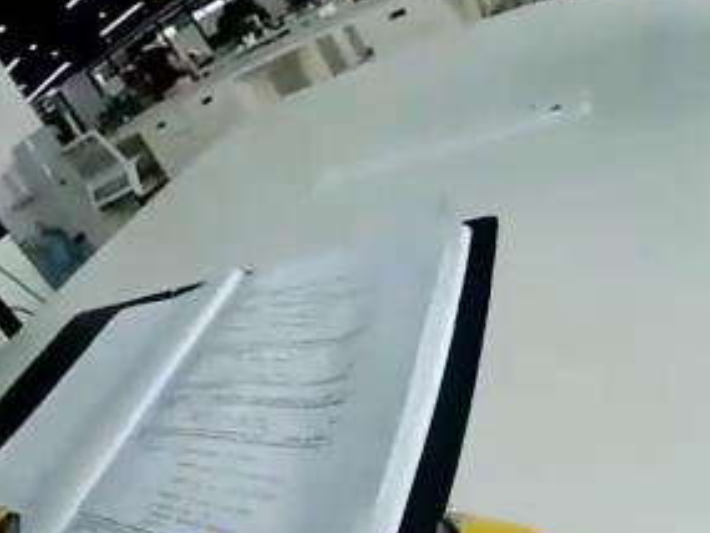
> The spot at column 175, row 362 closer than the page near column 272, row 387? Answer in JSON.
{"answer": false}
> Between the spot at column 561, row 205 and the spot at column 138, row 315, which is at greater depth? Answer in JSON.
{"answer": "spot at column 138, row 315"}
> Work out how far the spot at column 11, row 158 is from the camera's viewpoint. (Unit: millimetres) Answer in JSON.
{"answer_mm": 3676}
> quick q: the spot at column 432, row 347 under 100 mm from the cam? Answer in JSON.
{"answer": false}
